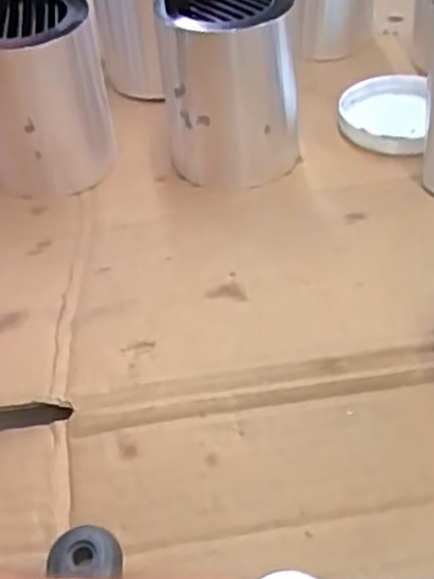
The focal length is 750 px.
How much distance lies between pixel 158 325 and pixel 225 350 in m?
0.042

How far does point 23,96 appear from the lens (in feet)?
1.666

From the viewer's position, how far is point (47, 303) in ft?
1.277

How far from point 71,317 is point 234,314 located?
8.1 centimetres

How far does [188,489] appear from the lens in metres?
0.291

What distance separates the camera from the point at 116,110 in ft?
2.043

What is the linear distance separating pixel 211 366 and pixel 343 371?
0.057m

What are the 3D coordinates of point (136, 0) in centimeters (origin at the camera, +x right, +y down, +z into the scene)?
(-5.9, -21.2, 57.0)

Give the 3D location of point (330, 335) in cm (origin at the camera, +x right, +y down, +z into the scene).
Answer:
(5.1, 2.0, 33.2)

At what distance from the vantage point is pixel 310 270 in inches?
15.24

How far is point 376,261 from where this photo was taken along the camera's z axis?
397 millimetres

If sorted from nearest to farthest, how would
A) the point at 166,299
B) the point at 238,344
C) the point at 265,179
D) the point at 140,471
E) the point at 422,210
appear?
the point at 140,471
the point at 238,344
the point at 166,299
the point at 422,210
the point at 265,179

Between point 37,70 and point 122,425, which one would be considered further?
point 37,70

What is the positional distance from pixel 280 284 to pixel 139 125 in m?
0.268

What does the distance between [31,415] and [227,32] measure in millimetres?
255

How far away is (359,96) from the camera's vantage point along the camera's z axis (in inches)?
22.99

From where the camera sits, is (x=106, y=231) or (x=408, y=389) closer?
(x=408, y=389)

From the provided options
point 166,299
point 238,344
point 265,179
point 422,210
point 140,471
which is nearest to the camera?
point 140,471

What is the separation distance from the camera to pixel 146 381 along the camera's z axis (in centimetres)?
32.3

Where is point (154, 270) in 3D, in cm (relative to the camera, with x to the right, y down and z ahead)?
(-3.4, -1.0, 41.1)

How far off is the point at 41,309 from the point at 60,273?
4.7 cm

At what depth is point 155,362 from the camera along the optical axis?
13.07 inches

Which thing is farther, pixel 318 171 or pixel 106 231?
pixel 318 171
